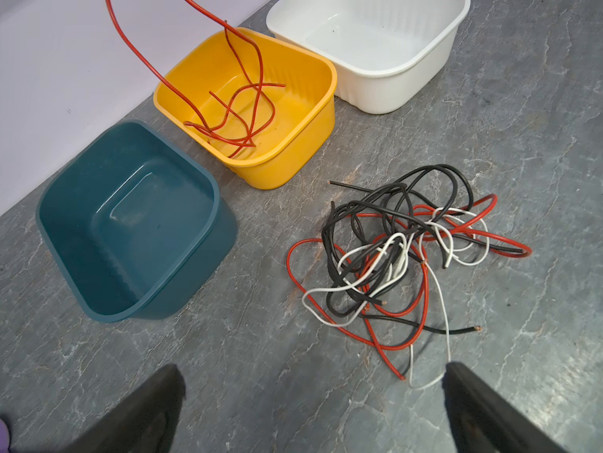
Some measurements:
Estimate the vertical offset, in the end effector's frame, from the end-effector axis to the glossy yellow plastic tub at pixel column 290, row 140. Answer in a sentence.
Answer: Aligning the fingers with the glossy yellow plastic tub at pixel column 290, row 140, as seen in the wrist camera, takes a vertical move of 0.044 meters up.
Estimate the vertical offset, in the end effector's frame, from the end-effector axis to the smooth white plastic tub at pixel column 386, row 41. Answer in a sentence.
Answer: Aligning the fingers with the smooth white plastic tub at pixel column 386, row 41, as seen in the wrist camera, takes a vertical move of 0.146 meters up.
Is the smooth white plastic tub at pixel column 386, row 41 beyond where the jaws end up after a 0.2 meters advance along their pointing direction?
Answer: yes
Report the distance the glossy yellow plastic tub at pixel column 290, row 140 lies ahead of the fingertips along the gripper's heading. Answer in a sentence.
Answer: The remaining forward travel before the fingers are even with the glossy yellow plastic tub at pixel column 290, row 140 is 0.218 meters.
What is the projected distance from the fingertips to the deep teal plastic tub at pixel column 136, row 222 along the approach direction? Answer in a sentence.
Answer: Moving straight along its axis, the tool tip reaches the level of the deep teal plastic tub at pixel column 136, row 222 after 0.266 meters.
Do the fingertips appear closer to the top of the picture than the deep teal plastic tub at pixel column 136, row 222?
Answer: No.
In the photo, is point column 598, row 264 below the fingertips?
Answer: No.
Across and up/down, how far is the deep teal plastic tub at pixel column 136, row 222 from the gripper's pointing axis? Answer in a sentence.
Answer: To center the deep teal plastic tub at pixel column 136, row 222 on the tool axis, the gripper moves 0.227 meters to the left and 0.063 meters down.
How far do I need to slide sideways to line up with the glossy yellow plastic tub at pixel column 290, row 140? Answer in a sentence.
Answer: Seen from the wrist camera, the glossy yellow plastic tub at pixel column 290, row 140 is offset from the fingertips by 0.013 meters to the left.
